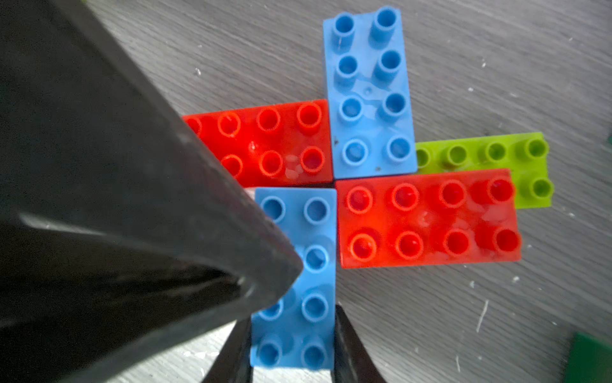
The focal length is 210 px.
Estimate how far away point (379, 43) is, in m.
0.08
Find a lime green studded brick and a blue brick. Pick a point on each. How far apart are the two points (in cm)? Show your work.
Lime green studded brick: pixel (515, 152), depth ≈ 8.1 cm
Blue brick: pixel (366, 73), depth ≈ 8.0 cm
Gap in the image plane ≈ 6.3 cm
Depth gap = 8.1 − 8.0 = 0.1 cm
Distance = √(gap in the image plane² + depth gap²) = √(6.3² + 0.1²) = 6.3 cm
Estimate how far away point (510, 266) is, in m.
0.11
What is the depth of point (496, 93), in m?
0.11
